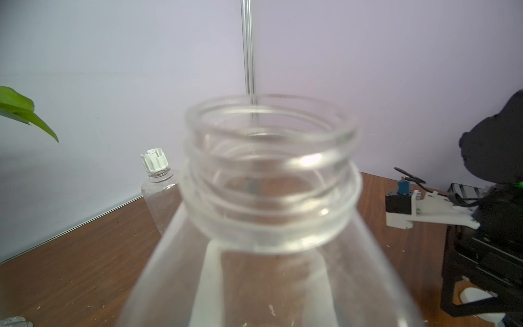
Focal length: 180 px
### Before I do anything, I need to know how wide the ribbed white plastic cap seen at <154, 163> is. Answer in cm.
3.2 cm.

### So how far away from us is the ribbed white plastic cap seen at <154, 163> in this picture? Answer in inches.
10.9 in.

